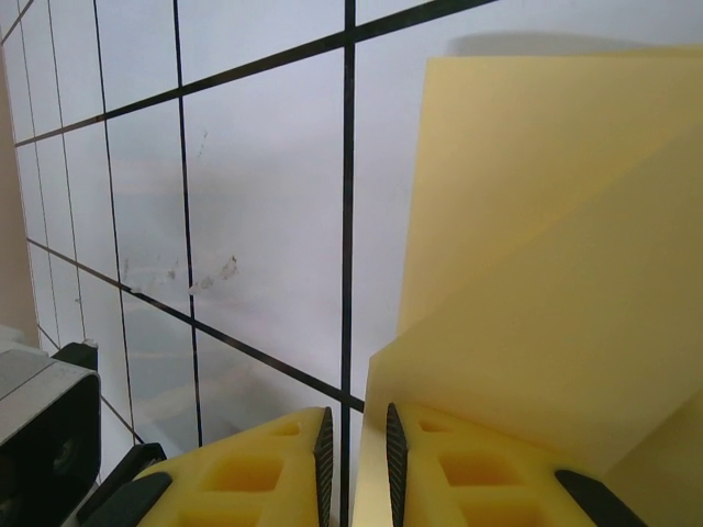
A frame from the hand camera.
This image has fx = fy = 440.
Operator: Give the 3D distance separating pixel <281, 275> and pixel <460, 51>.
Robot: Close to 3.4 in.
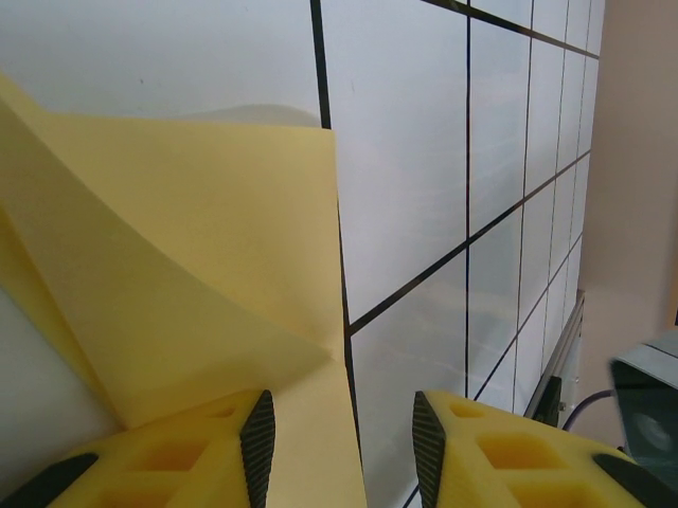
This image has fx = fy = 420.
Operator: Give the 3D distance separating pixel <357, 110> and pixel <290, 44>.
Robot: Close to 1.2 in.
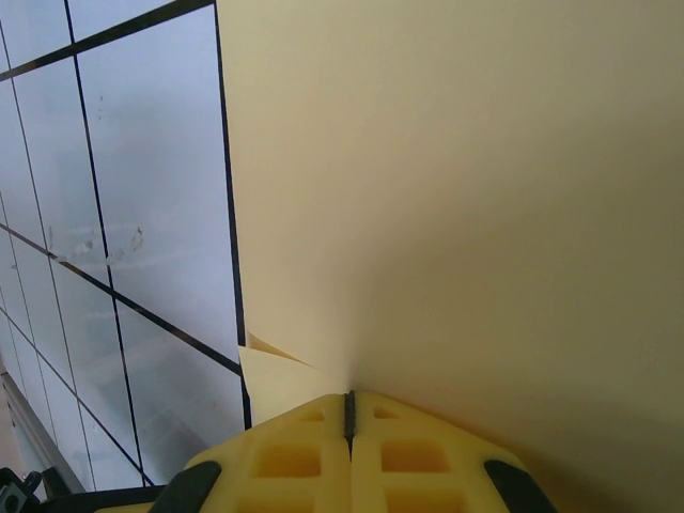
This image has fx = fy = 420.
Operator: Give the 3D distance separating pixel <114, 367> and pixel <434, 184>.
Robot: Close to 8.0 in.
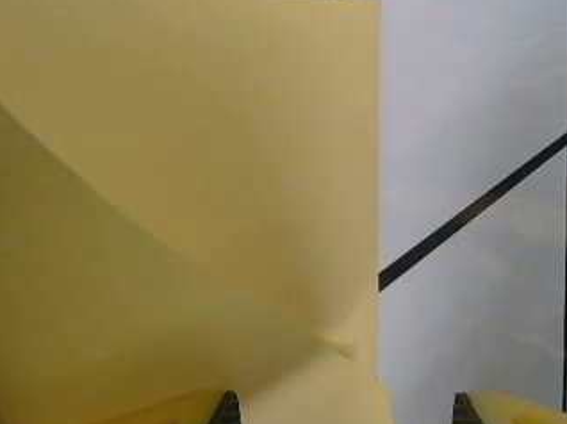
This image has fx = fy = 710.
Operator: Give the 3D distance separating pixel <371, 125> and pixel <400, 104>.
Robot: Close to 0.4 in.
